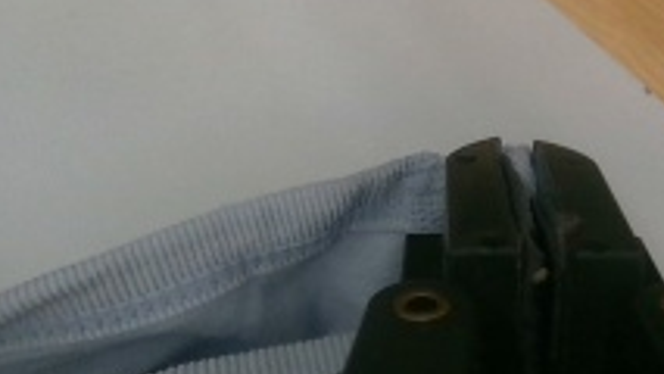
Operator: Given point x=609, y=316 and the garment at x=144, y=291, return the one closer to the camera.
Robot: The nearer one is point x=609, y=316.
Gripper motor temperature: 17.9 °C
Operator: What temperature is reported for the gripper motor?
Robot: The gripper motor temperature is reported as 17.9 °C.
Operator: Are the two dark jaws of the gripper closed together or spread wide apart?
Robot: The jaws are nearly closed, with only a narrow gap between them.
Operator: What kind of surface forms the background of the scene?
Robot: A plain, pale grey surface
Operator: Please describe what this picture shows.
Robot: A dark gripper holds the ribbed edge of a light blue piece of fabric above a pale surface, with a wood-coloured area in the upper right corner.
